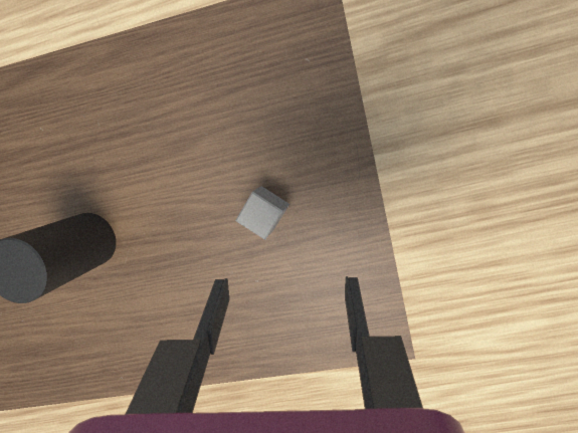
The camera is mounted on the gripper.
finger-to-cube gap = 2.9 inches
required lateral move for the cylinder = left
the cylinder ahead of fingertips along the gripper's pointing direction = 2.0 inches
